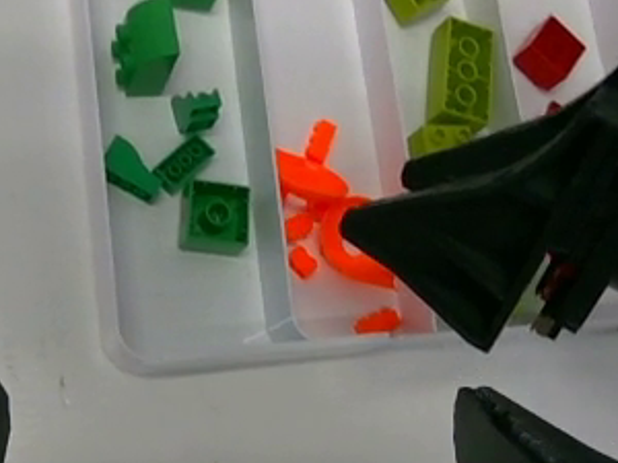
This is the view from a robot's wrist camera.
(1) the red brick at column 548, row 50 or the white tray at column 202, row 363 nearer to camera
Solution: The white tray is closest.
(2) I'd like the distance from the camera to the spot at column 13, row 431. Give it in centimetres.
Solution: 36.1 cm or so.
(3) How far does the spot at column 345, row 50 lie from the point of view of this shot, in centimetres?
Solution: 48.7 cm from the camera.
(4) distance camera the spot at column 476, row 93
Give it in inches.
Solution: Maybe 19.5 in.
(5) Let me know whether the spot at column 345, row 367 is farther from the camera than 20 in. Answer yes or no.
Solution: no
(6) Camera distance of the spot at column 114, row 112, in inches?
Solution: It's roughly 16.6 in from the lens.
